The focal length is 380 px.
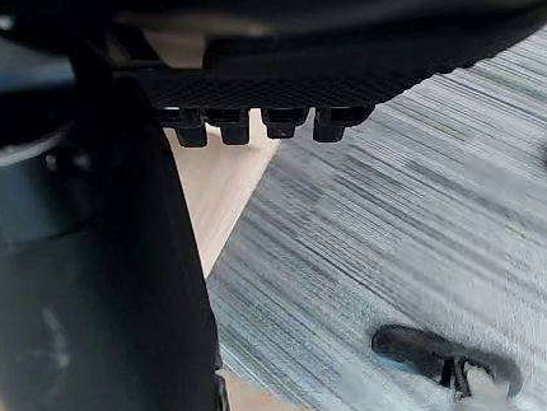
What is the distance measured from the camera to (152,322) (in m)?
0.060

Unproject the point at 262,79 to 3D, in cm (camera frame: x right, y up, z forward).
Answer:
(-0.2, 2.5, 7.8)

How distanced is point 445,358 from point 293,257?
279mm

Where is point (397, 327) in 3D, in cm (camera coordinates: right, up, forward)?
(19.1, -18.8, 58.8)

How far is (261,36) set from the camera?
64 mm

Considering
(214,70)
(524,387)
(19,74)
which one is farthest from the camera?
(524,387)

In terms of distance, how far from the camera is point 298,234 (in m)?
0.671

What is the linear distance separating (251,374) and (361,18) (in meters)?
0.723

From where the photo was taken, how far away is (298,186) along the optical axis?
2.217 ft

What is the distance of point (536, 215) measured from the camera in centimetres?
52.4

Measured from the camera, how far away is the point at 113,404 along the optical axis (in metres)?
0.060

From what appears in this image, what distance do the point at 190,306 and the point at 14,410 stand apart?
3.0 cm

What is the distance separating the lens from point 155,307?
60mm

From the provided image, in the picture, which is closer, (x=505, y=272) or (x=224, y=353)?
(x=505, y=272)

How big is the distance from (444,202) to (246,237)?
342 mm

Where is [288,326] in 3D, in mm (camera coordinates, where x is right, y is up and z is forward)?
(25, -213, 669)

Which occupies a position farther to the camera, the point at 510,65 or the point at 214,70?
the point at 510,65

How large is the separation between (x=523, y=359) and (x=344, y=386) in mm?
260

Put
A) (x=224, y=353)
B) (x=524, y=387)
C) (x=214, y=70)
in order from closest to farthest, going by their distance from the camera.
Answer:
(x=214, y=70) < (x=524, y=387) < (x=224, y=353)

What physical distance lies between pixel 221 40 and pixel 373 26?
2.5 centimetres

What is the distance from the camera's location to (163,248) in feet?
0.197

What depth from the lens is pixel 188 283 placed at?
0.221 feet
